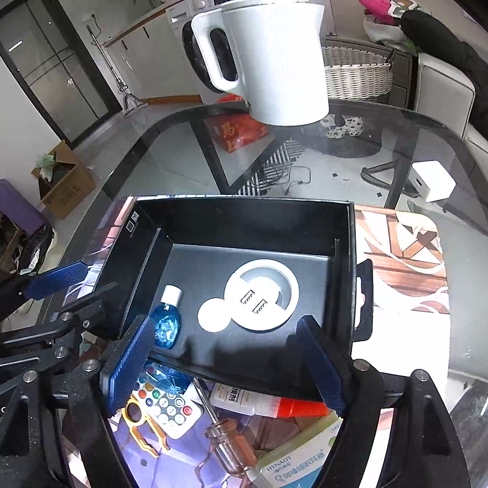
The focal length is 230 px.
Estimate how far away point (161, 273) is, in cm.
22.8
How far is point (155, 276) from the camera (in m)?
0.220
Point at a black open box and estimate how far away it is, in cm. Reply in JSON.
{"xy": [245, 218], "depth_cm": 17.4}
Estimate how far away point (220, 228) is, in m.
0.195
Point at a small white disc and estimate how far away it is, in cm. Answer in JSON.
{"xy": [215, 314], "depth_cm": 19.0}
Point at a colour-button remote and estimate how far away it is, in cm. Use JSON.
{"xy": [166, 405], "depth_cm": 16.1}
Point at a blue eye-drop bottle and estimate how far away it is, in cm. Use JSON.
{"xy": [167, 324], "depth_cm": 18.8}
